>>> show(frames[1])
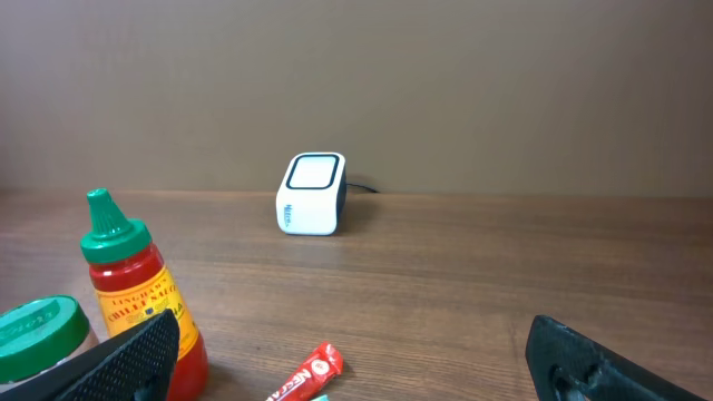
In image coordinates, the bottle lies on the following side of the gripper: left.
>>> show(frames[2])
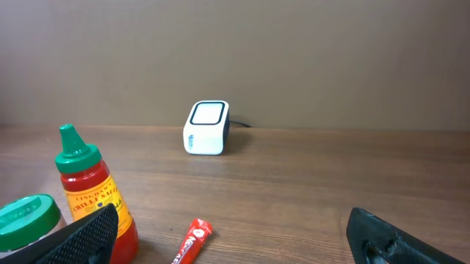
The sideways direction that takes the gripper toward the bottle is left.
